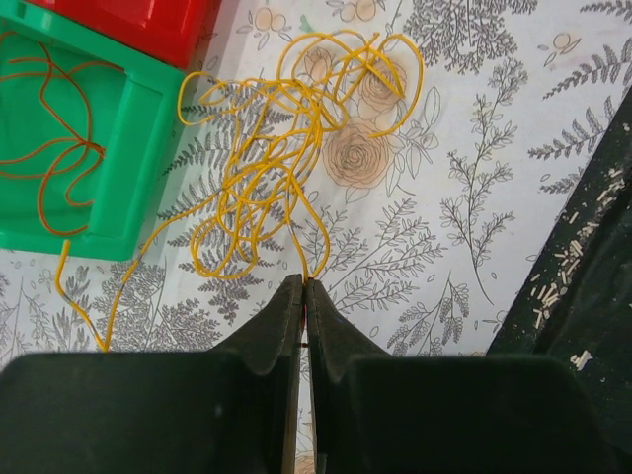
Check whether the distance from the camera to the spot at pixel (22, 233) is below 0.097 metres. Answer yes or no.
no

Which is further into the scene, the spot at pixel (32, 420) or the spot at pixel (433, 34)? Answer in a sentence.
The spot at pixel (433, 34) is further away.

What is the distance between the camera and the spot at pixel (128, 212)? Tell me briefly.
About 0.231 metres.

